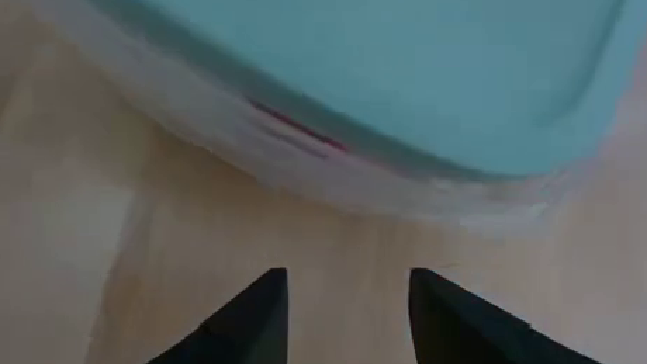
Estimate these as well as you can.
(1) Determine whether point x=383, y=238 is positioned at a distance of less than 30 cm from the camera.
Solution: Yes.
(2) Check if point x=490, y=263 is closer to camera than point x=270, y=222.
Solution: No.
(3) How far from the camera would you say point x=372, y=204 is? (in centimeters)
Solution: 17.4 cm.
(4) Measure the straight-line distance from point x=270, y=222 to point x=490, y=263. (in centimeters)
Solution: 9.3 cm.
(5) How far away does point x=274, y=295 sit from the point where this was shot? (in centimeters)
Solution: 8.6 cm.
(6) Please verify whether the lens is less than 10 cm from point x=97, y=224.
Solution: No.
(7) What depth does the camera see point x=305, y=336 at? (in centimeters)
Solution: 15.6 cm.
